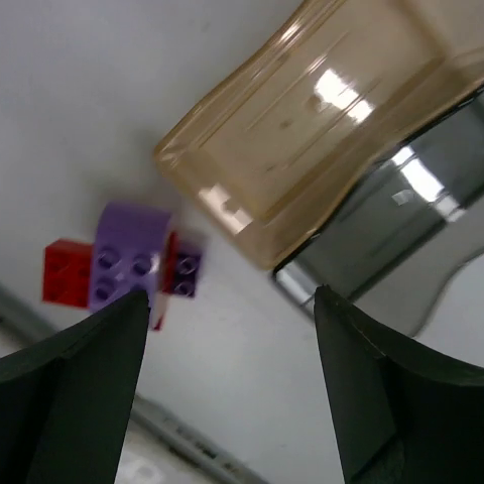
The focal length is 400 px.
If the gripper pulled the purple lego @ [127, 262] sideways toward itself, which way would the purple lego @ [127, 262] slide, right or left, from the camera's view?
Right
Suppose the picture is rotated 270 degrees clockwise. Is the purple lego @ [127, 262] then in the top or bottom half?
Bottom
